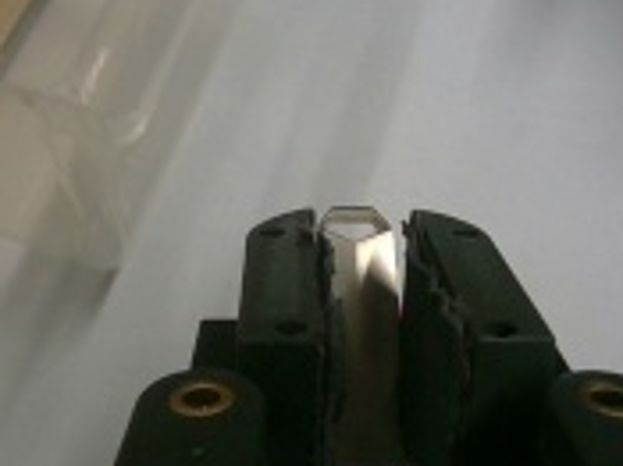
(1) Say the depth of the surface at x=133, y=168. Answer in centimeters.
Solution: 19.5 centimeters
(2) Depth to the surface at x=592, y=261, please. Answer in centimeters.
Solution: 24.2 centimeters
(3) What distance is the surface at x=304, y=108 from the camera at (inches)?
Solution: 10.4 inches
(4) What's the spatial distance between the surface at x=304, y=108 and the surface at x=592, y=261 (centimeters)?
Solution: 10.5 centimeters
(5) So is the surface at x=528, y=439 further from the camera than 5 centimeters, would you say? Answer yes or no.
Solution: yes
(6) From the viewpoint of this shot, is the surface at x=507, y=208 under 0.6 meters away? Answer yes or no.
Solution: yes
